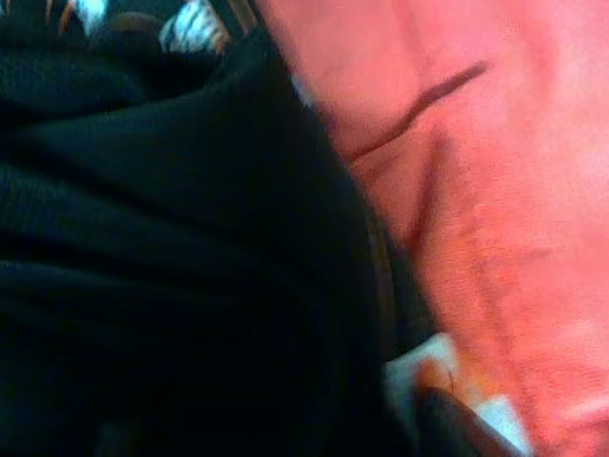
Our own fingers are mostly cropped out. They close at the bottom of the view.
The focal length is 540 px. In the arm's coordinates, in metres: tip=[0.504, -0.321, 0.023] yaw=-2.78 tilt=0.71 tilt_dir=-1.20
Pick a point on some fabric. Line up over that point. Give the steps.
Fabric: pixel (583, 161)
Where the gripper would land: (279, 430)
Offset right in the picture ≈ 0.074 m
Offset up in the picture ≈ 0.063 m
Picture right, in the arm's axes = (cos(yaw), sin(yaw)) = (cos(-2.78), sin(-2.78)) = (-0.935, -0.354)
Picture up, in the arm's axes = (-sin(yaw), cos(yaw)) = (0.354, -0.935)
Move = offset right × picture right + offset up × picture up = 0.074 × (-0.935, -0.354) + 0.063 × (0.354, -0.935) = (-0.047, -0.085) m
Goal = tip + move = (0.504, -0.321) + (-0.047, -0.085) = (0.457, -0.406) m
Distance to move = √((-0.047)² + (-0.085)²) = 0.097 m
Lined up to begin with (within 0.02 m)? 0.097 ≥ 0.02, so no
